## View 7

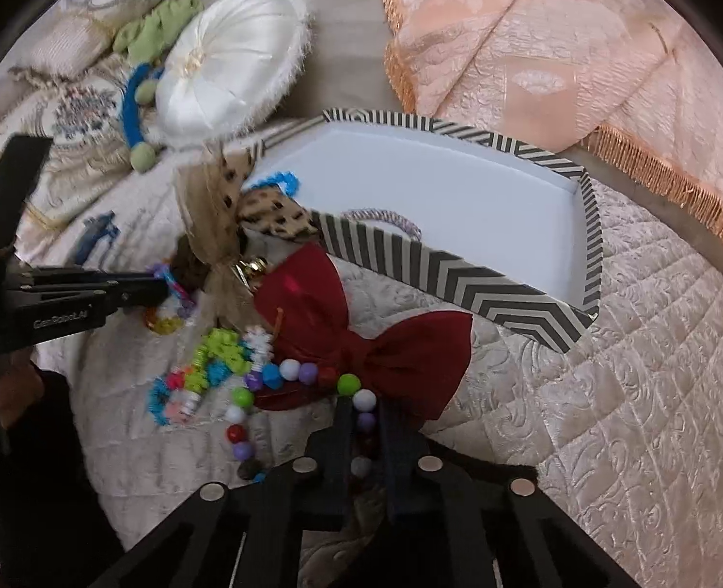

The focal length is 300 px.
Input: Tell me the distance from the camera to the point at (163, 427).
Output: 126 millimeters
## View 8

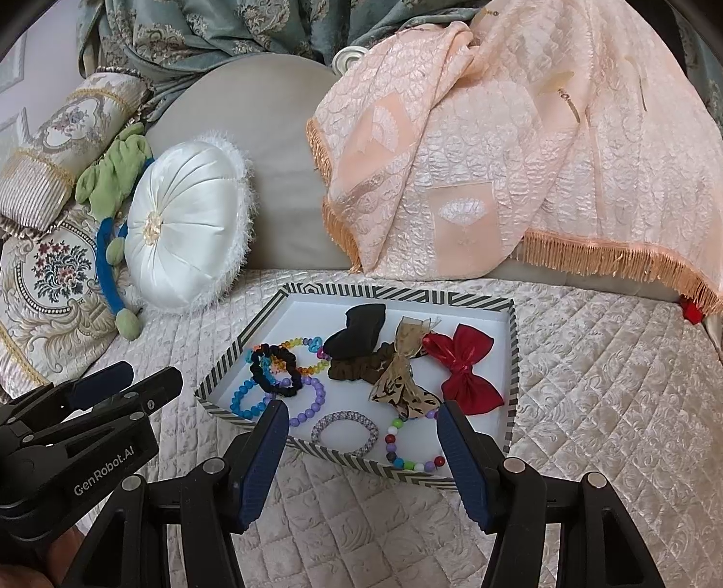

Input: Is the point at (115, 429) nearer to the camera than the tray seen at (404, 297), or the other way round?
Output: the point at (115, 429)
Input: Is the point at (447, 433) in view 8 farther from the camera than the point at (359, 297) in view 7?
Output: nope
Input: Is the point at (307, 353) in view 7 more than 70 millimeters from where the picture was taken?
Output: yep
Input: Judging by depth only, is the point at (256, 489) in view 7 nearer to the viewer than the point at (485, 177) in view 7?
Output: yep
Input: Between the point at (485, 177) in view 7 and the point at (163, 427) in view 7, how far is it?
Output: 333 millimeters
